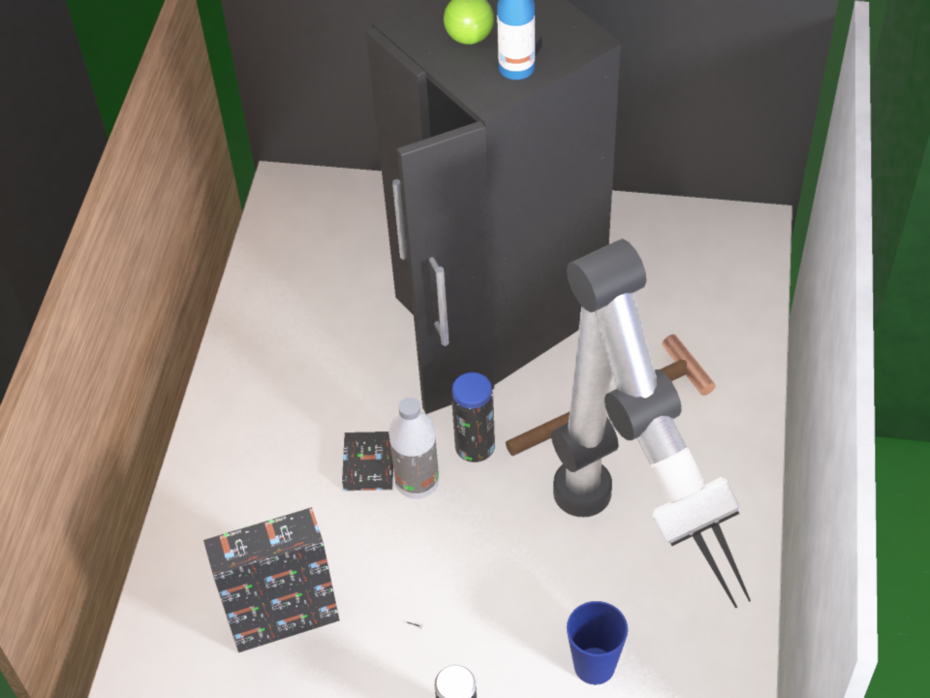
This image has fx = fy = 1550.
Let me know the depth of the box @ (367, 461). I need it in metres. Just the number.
2.30
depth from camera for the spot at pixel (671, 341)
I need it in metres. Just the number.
2.42
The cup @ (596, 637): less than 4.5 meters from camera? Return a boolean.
True
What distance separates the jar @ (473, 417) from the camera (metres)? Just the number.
2.22
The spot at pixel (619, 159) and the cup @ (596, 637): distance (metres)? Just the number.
0.86
